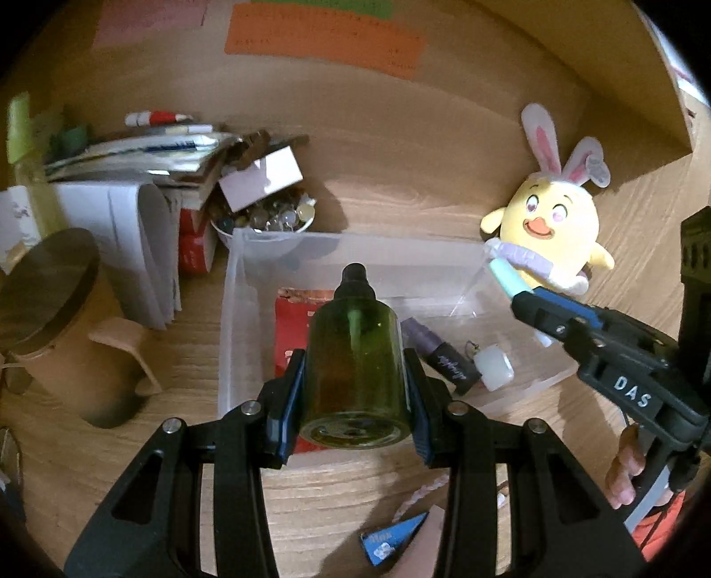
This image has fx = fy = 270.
What is the distance between the camera and point (x=493, y=228) in cm? Answer: 38.8 centimeters
Point (x=345, y=521) closer than 20 centimeters to the lens? Return a boolean. Answer: true
If I drew a straight line from point (x=489, y=226) to point (x=210, y=156), how long would it be in cm? Answer: 39.2 centimeters
Checking: how far is point (x=489, y=226) from my camera right now in cm? Answer: 39.1 centimeters
